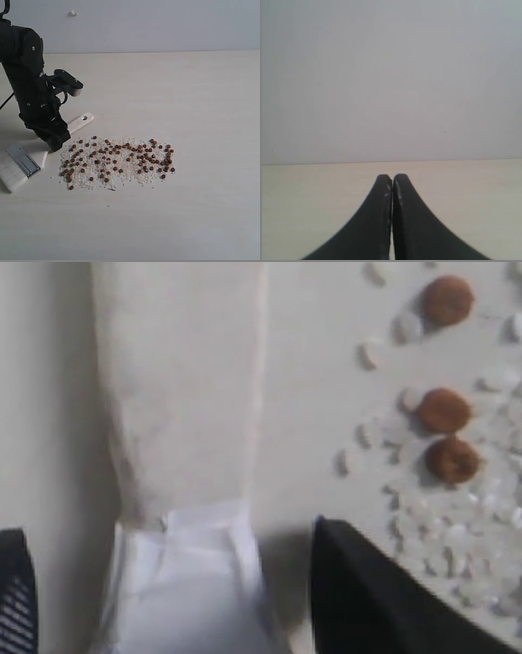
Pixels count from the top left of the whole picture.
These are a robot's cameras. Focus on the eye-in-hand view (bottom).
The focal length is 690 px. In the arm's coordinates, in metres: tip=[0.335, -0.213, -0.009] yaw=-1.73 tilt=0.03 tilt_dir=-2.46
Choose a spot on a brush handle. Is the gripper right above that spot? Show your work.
Brush handle: pixel (174, 340)
Spot straight below the gripper: (175, 575)
Error right in the picture ~ 0.000 m
Error up in the picture ~ 0.044 m
Picture right, in the arm's axes = (cos(yaw), sin(yaw)) = (cos(-1.73), sin(-1.73)) = (-0.159, -0.987)
Picture up, in the arm's axes = (-sin(yaw), cos(yaw)) = (0.987, -0.159)
Move = error right * picture right + error up * picture up = 0.000 * (-0.159, -0.987) + 0.044 * (0.987, -0.159) = (0.043, -0.007) m
Target = tip + move = (0.335, -0.213) + (0.043, -0.007) = (0.378, -0.220) m
Distance to move = sqrt(0.043**2 + (-0.007)**2) = 0.044 m
Lined up (within 0.02 m)? 0.044 >= 0.02, so no
